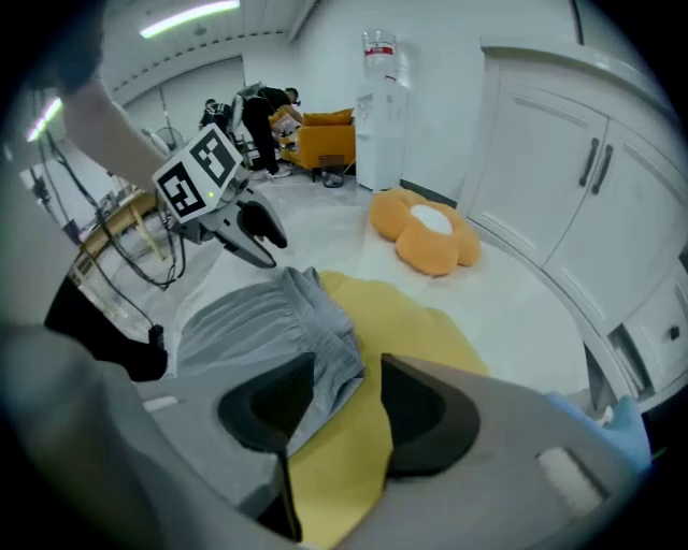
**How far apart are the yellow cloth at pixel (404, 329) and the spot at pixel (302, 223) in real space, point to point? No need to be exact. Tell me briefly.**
About 36 centimetres.

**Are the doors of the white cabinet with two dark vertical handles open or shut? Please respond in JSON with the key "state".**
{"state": "shut"}

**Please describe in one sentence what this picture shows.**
A wide-angle view from a gripper shows grey and yellow fabric on a pale surface, with a second gripper bearing black-and-white markers, an orange flower-shaped cushion, white cabinets, and people near an orange sofa in the background.

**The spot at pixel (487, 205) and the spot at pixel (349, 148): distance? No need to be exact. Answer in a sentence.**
It comes to 149 centimetres.

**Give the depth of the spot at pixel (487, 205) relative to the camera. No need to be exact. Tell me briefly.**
Around 40 centimetres.

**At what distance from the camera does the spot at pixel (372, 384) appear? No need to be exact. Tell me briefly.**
Close to 16 centimetres.

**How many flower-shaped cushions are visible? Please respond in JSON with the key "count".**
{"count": 1}

